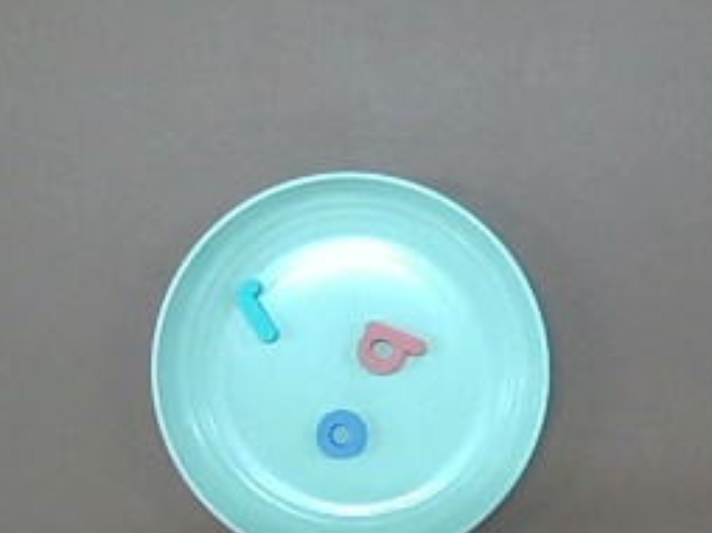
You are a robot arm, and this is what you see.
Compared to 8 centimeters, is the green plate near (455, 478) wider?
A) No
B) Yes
B)
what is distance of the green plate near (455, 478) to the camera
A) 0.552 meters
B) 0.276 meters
A)
